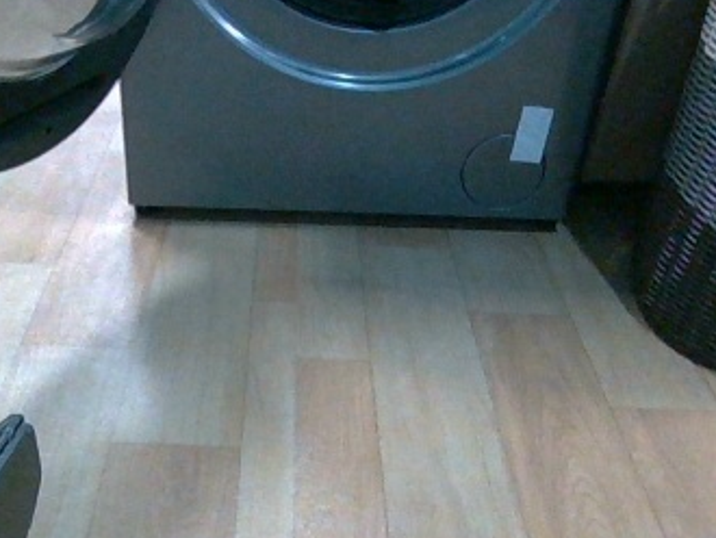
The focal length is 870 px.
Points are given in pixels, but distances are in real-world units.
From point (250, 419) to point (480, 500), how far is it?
0.242m

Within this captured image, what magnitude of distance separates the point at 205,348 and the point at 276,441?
168 mm

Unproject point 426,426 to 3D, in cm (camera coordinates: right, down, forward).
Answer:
(7.0, 16.3, 90.0)

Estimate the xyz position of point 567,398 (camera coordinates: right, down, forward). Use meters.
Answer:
(0.228, 0.142, 0.961)

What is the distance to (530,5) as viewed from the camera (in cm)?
102.6

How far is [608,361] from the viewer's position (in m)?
1.025

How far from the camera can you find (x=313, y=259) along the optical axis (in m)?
1.144

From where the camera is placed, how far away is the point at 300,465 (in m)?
0.836

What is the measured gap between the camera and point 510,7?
3.368 feet

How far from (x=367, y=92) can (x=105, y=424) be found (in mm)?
507

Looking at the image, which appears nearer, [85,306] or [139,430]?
[139,430]

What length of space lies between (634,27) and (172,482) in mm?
741

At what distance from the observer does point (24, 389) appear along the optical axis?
881 millimetres

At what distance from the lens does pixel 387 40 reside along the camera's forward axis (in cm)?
103.5

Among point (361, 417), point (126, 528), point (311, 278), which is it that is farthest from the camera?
point (311, 278)

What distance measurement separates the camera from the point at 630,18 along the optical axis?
104.3 centimetres

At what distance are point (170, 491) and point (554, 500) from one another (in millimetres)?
363

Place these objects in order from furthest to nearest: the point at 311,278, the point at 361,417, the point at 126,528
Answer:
1. the point at 311,278
2. the point at 361,417
3. the point at 126,528

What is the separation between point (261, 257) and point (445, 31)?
363 mm

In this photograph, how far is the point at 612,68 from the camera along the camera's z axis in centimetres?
108.4

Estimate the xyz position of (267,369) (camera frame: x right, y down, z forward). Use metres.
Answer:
(-0.100, 0.111, 0.949)

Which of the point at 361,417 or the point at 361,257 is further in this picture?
the point at 361,257

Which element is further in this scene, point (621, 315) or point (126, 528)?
point (621, 315)
